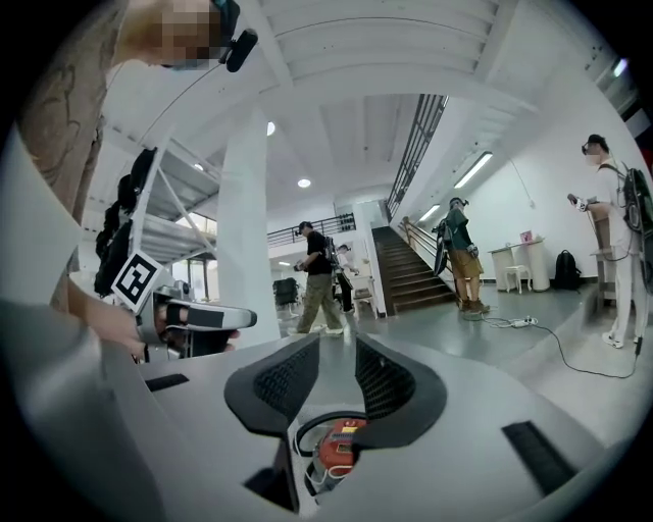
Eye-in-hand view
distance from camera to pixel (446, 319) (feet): 5.3
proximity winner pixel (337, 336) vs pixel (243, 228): pixel (243, 228)
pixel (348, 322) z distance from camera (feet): 8.2
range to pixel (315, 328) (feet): 7.9
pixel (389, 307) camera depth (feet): 7.9
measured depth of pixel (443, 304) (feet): 7.5
